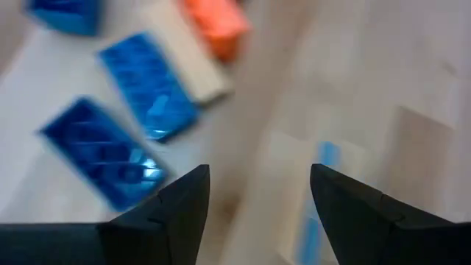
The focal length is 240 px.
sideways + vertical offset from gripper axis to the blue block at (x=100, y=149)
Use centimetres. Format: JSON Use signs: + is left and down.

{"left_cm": 8.8, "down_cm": -0.2}

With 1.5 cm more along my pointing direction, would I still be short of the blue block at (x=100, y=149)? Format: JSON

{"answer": true}

